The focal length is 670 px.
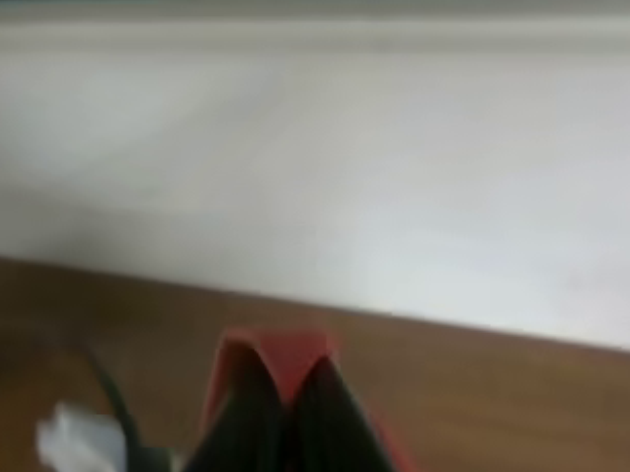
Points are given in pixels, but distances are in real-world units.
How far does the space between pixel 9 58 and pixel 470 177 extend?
1.565 feet

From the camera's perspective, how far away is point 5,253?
971 mm

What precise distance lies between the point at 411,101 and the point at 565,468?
37.4 cm

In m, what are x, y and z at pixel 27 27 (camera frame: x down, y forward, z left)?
(-0.203, 0.625, 0.280)

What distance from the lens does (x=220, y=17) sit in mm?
560

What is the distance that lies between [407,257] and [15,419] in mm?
494

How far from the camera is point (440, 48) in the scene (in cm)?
51.6

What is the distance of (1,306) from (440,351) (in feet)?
1.950

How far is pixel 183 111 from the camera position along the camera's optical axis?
64.4cm

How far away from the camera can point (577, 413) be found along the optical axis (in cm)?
67.9

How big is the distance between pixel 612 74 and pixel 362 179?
24.0 cm

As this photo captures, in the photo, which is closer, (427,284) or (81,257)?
(427,284)

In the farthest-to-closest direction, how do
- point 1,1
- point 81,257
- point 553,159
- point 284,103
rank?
1. point 81,257
2. point 1,1
3. point 284,103
4. point 553,159

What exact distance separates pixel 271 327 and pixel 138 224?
20.6 cm

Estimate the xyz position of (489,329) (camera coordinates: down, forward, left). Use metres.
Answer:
(0.103, 0.760, -0.194)

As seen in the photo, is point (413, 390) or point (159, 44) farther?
point (413, 390)

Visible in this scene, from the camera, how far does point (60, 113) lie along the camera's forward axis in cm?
70.1

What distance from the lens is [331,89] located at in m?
0.572

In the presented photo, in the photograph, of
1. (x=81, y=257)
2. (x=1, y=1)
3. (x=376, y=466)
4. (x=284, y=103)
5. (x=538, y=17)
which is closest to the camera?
(x=376, y=466)

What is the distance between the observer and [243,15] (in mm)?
555

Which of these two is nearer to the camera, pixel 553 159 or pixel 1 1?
pixel 553 159

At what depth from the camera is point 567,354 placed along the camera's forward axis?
0.725 m

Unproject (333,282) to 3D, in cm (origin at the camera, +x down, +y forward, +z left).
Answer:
(5.2, 78.1, -2.1)
